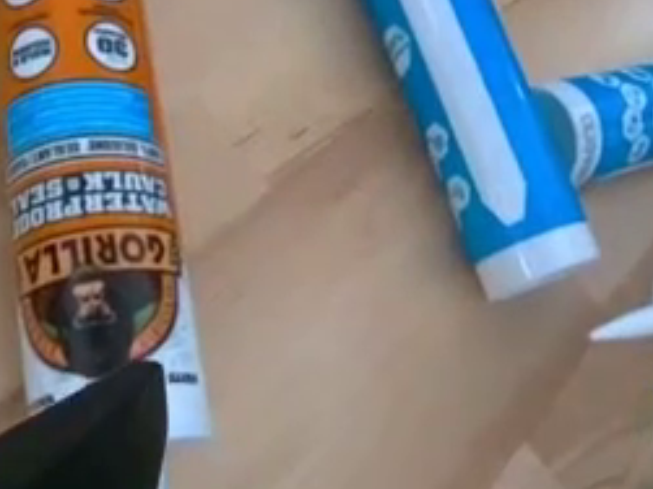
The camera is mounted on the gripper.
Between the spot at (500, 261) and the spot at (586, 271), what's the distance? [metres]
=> 0.078 metres
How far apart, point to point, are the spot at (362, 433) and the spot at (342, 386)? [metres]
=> 0.018 metres
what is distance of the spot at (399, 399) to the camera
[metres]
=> 0.312 metres
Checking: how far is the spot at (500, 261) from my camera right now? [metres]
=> 0.322 metres
